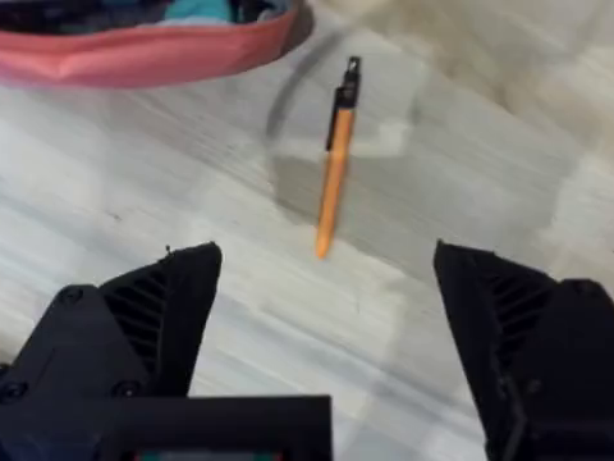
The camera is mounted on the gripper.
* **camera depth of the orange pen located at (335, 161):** 0.321 meters
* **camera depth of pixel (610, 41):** 0.278 meters
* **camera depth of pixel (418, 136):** 0.315 meters
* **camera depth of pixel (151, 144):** 0.344 meters
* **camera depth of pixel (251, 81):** 0.317 meters
